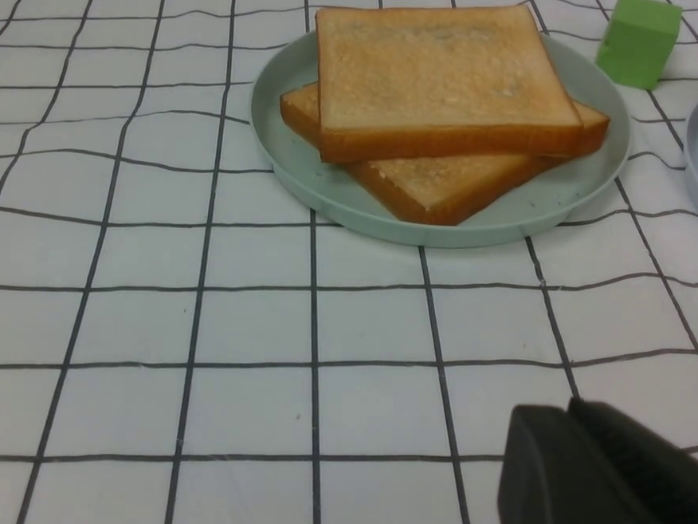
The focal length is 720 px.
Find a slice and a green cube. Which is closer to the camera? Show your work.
Slice: pixel (442, 88), depth ≈ 34.0 cm
Green cube: pixel (637, 44), depth ≈ 38.7 cm
Comparison: 34.0 < 38.7
Closer: slice
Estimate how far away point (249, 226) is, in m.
0.329
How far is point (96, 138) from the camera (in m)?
0.365
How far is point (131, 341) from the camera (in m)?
0.284
